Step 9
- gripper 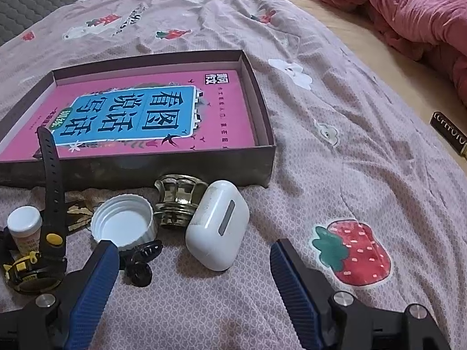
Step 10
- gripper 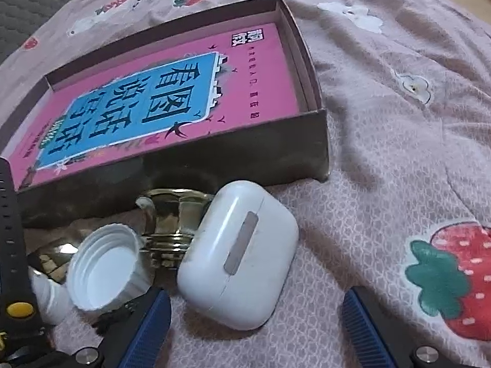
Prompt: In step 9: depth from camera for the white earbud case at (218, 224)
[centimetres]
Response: 17.0

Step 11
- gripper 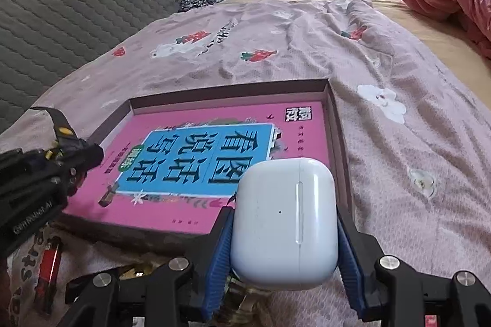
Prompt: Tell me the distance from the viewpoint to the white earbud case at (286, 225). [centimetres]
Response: 9.6

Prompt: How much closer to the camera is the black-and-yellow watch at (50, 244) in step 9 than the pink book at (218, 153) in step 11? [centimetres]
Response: 10.9

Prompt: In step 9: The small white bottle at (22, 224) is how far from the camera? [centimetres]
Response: 15.9

